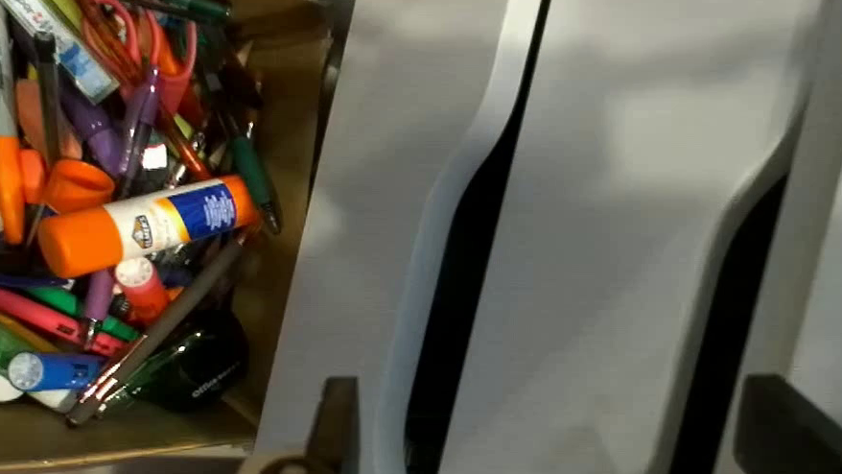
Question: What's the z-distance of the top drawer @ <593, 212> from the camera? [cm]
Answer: 23.9 centimetres, roughly.

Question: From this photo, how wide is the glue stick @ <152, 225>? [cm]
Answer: My estimate is 2.7 centimetres.

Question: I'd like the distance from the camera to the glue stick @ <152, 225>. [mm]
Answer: About 324 millimetres from the camera.

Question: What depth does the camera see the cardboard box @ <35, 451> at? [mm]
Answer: Around 316 millimetres.

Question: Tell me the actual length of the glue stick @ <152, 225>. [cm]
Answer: close to 10.3 centimetres

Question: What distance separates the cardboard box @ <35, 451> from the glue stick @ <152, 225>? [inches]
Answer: Best guess: 4.5 inches.

